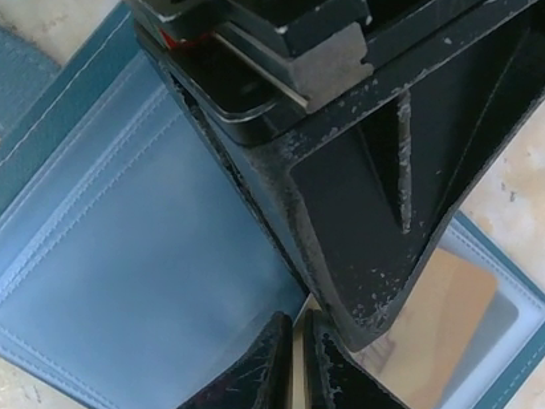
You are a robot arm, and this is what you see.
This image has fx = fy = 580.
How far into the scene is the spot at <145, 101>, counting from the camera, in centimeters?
13.4 cm or so.
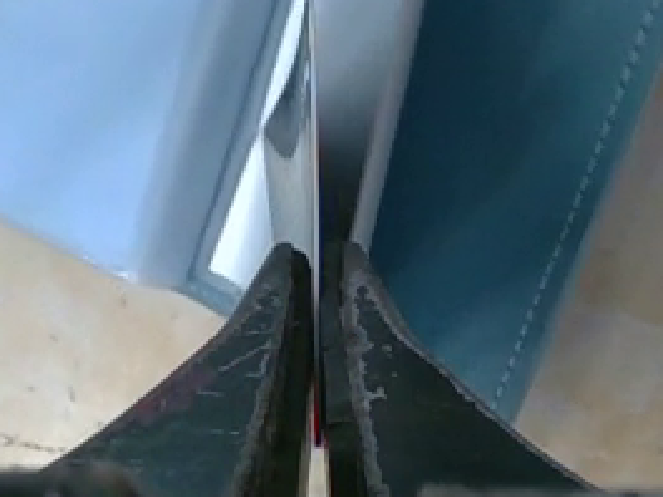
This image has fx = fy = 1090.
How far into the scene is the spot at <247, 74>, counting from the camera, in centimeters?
20.3 cm or so.
